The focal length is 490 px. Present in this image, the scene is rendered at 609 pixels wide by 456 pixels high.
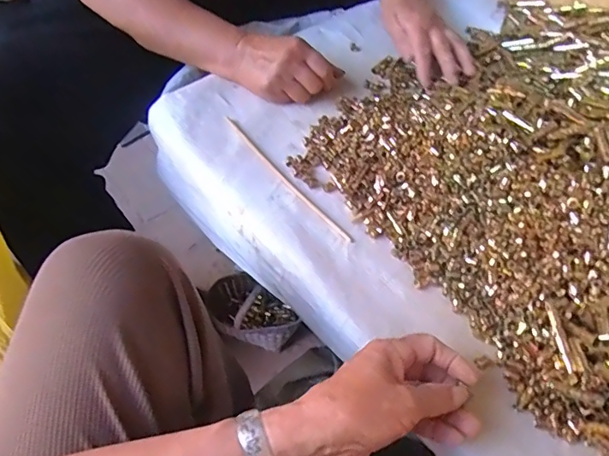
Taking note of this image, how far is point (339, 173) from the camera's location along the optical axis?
53.9cm

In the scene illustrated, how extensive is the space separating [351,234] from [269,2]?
462 millimetres

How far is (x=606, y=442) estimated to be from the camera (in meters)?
0.371

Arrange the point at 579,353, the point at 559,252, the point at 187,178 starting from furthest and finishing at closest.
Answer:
1. the point at 187,178
2. the point at 559,252
3. the point at 579,353

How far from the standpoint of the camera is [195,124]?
0.577 metres

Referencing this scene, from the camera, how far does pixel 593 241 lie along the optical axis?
44.7cm

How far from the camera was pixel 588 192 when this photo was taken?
462mm

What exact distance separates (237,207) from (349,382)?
24.5 centimetres

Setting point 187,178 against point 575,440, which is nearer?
point 575,440

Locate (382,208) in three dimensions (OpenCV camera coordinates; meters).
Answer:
(0.081, -0.020, 0.506)

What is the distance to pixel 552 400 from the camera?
1.291 feet

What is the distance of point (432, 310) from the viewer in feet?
1.468

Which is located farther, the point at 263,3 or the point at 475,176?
the point at 263,3

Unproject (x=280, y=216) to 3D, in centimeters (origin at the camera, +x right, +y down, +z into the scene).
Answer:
(-2.4, -1.2, 50.2)

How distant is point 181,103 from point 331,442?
1.427ft

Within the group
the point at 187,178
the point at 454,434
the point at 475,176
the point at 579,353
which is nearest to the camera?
the point at 454,434

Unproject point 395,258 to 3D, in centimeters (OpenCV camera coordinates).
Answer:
(8.9, 3.0, 47.9)

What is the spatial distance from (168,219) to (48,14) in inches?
18.28

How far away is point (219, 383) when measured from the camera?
0.398 m

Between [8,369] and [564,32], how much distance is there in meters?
0.707

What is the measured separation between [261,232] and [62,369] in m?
0.222

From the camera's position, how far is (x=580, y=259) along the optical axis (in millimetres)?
443

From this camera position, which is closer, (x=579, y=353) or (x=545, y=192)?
(x=579, y=353)
